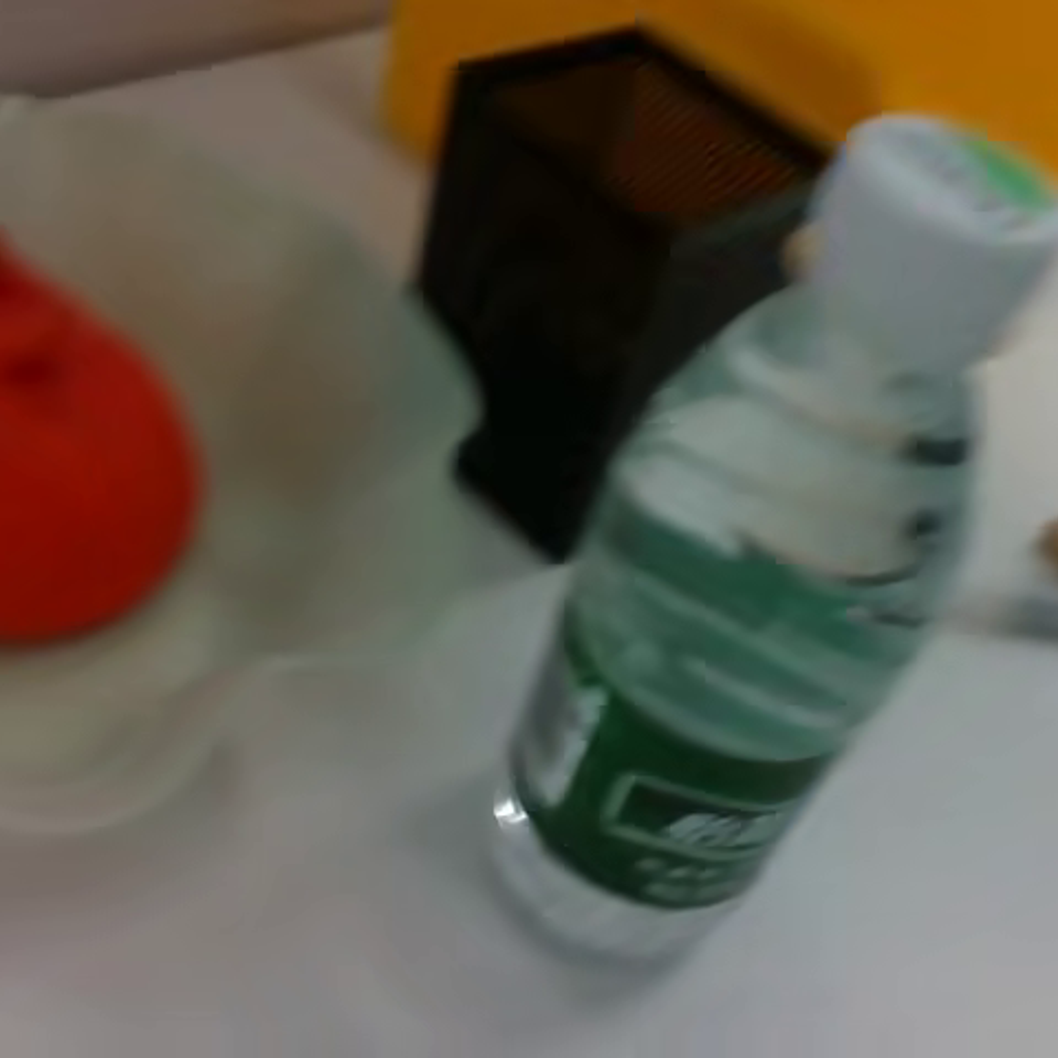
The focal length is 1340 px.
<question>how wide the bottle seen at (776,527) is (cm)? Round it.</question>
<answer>6</answer>
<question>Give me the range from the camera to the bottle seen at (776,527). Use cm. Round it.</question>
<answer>20</answer>
